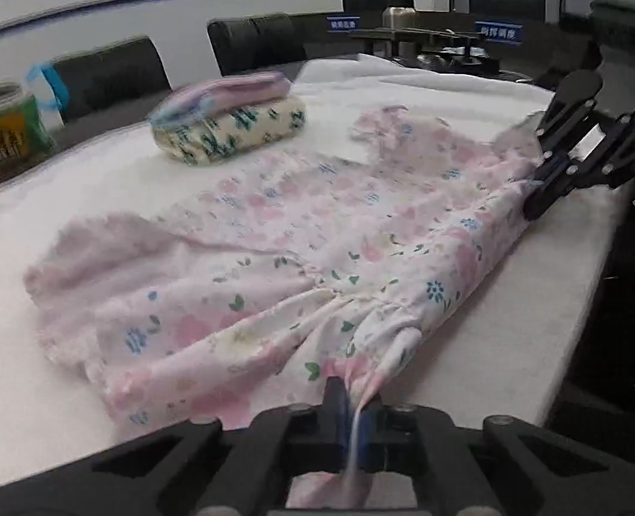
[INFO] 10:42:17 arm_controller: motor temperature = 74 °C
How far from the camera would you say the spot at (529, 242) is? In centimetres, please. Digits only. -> 29.9
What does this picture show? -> Black robotic grippers are holding a light floral garment spread over a white-covered table.
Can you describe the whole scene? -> A pale garment with a pink, blue and green floral print lies on a white-covered surface, pinched by a black gripper in the foreground and touched by another at the right. A small stack of folded patterned fabric sits behind it. Black chairs and blue signs are visible in the background of the room.
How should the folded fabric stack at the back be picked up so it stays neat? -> Support it from underneath and keep it level so the folded layers don't slide apart.
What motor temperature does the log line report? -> 74 °C
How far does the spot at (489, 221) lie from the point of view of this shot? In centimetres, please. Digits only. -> 24.9
